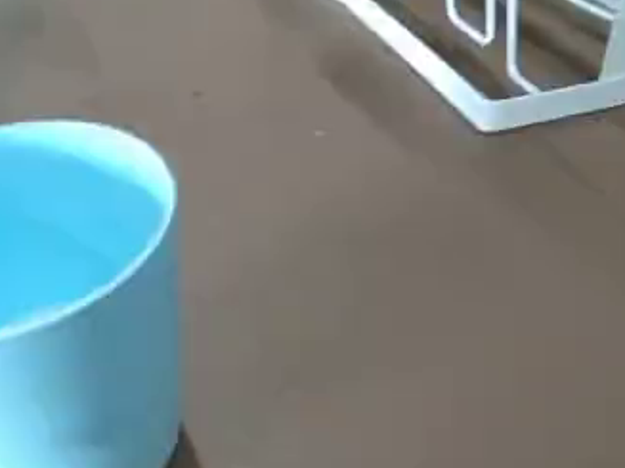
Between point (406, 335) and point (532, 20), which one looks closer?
point (406, 335)

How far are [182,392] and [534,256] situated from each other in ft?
0.430

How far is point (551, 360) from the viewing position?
230mm

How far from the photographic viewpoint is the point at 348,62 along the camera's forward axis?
0.386m

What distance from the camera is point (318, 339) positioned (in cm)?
23.8

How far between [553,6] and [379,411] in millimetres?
298

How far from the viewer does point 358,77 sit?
37.3cm

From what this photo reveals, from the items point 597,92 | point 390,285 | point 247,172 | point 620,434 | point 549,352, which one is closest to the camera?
point 620,434

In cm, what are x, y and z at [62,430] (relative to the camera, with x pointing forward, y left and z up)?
(15.2, 5.3, -4.2)

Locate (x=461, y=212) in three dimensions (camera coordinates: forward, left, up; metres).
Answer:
(0.287, -0.056, 0.008)

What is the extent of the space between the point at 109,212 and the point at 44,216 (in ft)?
0.060

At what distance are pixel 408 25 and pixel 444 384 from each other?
24.5cm

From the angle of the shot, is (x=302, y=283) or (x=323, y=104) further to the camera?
(x=323, y=104)

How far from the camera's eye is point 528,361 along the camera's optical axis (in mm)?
230

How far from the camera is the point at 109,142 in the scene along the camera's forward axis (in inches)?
6.82

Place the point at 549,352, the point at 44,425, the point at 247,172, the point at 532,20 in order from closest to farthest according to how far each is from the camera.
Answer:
the point at 44,425 → the point at 549,352 → the point at 247,172 → the point at 532,20

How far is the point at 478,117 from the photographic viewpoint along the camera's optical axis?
330mm

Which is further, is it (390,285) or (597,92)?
(597,92)

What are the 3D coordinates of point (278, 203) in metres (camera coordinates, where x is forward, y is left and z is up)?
(0.294, 0.014, 0.012)

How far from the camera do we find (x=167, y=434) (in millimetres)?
187

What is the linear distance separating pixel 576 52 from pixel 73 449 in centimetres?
32.1

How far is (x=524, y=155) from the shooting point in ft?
1.035

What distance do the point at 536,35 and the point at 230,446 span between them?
28.7cm
